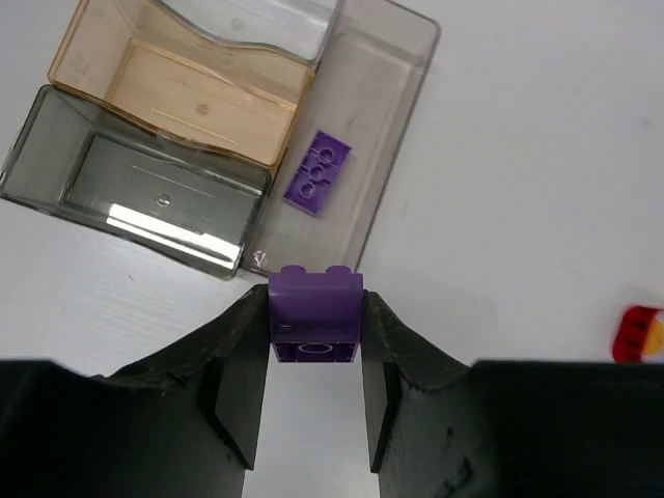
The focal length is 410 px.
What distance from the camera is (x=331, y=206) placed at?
0.353 meters

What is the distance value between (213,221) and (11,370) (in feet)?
1.032

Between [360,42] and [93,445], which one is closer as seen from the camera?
[93,445]

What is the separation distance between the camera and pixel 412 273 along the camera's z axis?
14.21 inches

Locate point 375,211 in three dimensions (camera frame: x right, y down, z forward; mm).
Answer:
(38, -37, 358)

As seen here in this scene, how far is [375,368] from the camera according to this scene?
0.097m

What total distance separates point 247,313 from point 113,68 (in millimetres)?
307

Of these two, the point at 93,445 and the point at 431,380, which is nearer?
the point at 93,445

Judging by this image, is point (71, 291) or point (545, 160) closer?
point (71, 291)

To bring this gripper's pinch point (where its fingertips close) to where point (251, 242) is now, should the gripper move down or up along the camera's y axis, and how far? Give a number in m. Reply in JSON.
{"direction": "up", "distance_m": 0.025}

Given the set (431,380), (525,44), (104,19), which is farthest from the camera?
(525,44)

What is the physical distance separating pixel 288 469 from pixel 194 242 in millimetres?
205

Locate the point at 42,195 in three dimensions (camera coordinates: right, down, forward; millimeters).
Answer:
(-211, -42, 294)

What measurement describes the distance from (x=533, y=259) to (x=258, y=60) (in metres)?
0.295

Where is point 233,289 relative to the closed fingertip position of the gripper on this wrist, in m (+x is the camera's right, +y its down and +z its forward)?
(-0.075, 0.014, 0.189)

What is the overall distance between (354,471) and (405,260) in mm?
186

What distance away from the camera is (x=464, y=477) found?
43 millimetres

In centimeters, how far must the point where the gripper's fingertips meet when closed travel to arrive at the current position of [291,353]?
2.8

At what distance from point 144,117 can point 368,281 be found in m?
0.232

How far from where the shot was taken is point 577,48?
395 mm

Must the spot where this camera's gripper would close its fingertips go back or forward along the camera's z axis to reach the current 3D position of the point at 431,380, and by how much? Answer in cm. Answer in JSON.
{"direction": "back", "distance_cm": 8.1}

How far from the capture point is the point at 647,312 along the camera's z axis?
0.369 m

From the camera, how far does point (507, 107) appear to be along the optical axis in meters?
0.381

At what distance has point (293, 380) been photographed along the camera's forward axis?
34.2 cm

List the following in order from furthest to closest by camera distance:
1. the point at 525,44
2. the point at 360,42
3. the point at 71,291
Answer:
the point at 525,44 → the point at 360,42 → the point at 71,291

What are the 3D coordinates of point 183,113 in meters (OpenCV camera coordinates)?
(-0.124, -0.116, 0.337)

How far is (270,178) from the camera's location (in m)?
0.283
